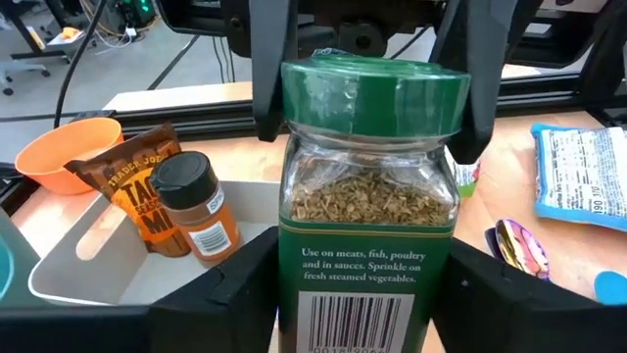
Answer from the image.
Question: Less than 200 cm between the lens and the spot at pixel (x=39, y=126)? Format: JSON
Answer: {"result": false}

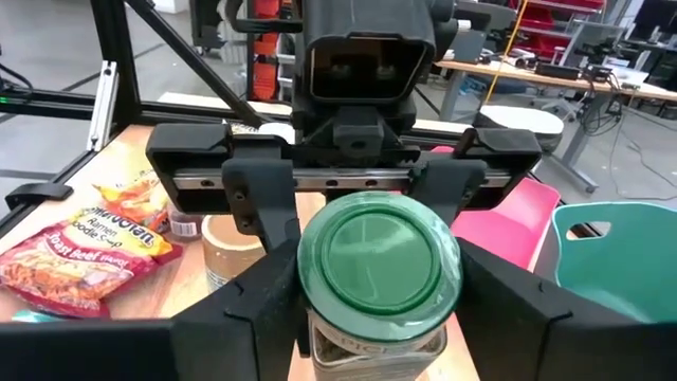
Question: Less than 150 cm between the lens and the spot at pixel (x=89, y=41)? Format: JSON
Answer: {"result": false}

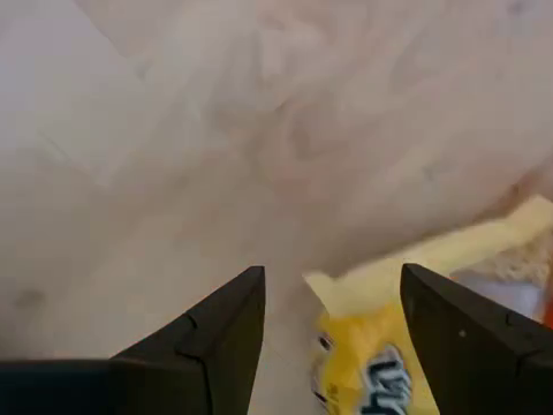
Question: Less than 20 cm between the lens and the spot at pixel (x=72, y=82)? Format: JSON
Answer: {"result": true}

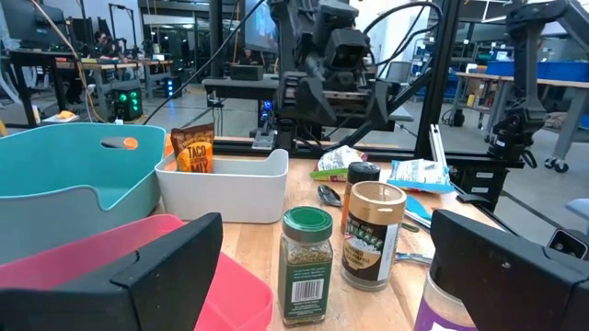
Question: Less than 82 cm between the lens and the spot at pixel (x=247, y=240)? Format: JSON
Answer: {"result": true}

